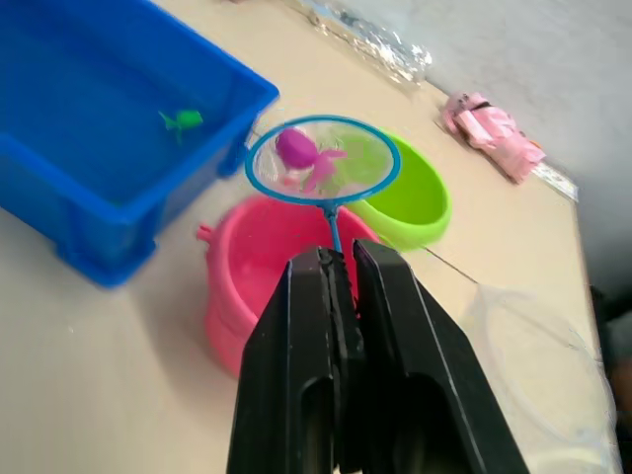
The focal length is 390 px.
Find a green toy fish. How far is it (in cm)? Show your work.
Location: (188, 118)
Opposite edges: (168, 129), (193, 110)
Size in the image = √((193 - 168)² + (129 - 110)²) = 31 px
Actual size ≈ 3.0 cm
Distance = focal length × actual size / size in the image = 390 × 3.0 / 31 = 37.7 cm
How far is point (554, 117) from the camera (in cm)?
69.5
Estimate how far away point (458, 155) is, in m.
0.642
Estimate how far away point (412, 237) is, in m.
0.323
